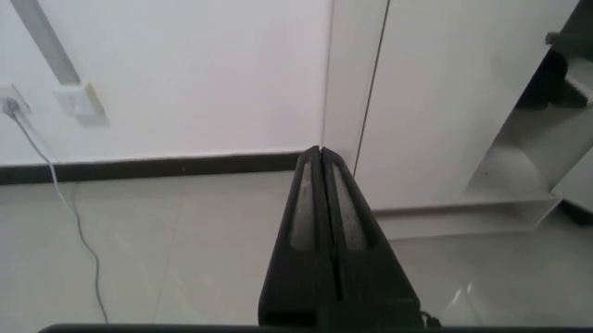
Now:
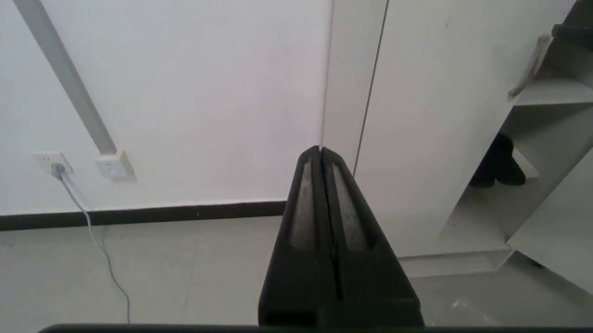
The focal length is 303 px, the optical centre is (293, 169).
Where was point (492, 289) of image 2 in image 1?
[530, 251]
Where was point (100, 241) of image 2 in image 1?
[69, 201]
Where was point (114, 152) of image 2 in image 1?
[77, 82]
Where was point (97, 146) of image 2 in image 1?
[56, 74]
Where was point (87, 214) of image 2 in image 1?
[53, 166]
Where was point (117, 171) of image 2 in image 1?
[82, 107]
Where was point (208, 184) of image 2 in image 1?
[194, 130]
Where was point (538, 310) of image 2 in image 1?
[589, 275]
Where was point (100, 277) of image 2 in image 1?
[65, 238]
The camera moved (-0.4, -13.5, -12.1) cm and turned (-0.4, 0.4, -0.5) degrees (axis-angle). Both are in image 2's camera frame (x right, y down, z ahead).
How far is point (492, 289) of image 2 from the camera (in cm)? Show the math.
In image 1: (530, 251)
Lens distortion: small
Corrected for the turn = (530, 251) rotated by (0.4, -0.4, 0.5) degrees = (525, 250)
Shift in y = 250 - 289 = -39 px
Pixels from centre = 250 - 169 = 81 px
Depth = (focal length × move down - pixels from centre × move ahead) / shift = (303 × (-13.5) - 81 × (-12.1)) / (-39) = (-4090.5 - (-980.1)) / (-39) = -3110.4 / (-39) = 79.8 cm
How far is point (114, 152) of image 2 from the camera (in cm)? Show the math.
In image 1: (77, 82)
Lens distortion: small
Corrected for the turn = (77, 82) rotated by (0.4, -0.4, 0.5) degrees = (74, 77)
Shift in y = 77 - 152 = -75 px
Pixels from centre = 77 - 169 = -92 px
Depth = (focal length × move down - pixels from centre × move ahead) / shift = (303 × (-13.5) - (-92) × (-12.1)) / (-75) = (-4090.5 - 1113.2) / (-75) = -5203.7 / (-75) = 69.4 cm
